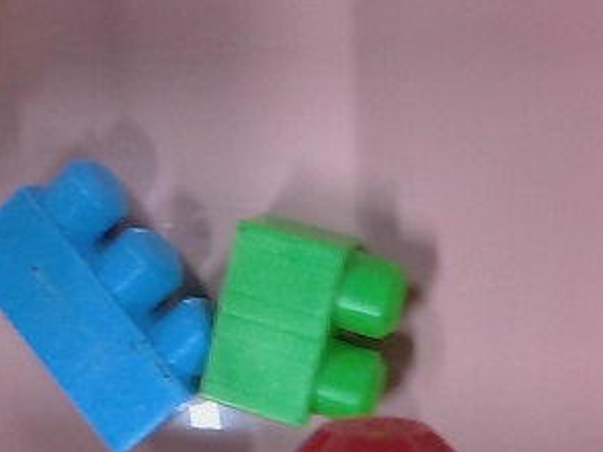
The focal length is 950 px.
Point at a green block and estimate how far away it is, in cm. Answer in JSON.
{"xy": [304, 286], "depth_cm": 31.5}
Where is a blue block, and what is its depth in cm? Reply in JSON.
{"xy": [85, 288], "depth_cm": 33.5}
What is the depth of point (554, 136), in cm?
32.4
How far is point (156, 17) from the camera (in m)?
0.354
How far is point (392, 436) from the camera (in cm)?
15.1
